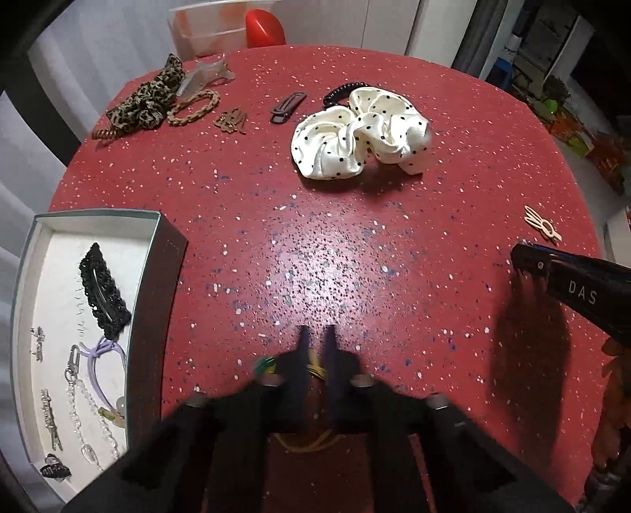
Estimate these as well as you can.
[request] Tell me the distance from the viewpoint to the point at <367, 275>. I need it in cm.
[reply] 14.0 cm
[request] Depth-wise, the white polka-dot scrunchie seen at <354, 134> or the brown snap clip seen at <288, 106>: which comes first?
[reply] The white polka-dot scrunchie
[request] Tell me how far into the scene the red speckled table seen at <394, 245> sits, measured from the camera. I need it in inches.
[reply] 5.8 in
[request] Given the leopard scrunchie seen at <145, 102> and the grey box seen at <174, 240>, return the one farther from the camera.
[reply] The leopard scrunchie
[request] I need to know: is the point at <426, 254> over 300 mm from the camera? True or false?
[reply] False
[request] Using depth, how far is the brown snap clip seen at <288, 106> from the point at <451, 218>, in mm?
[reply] 165 mm
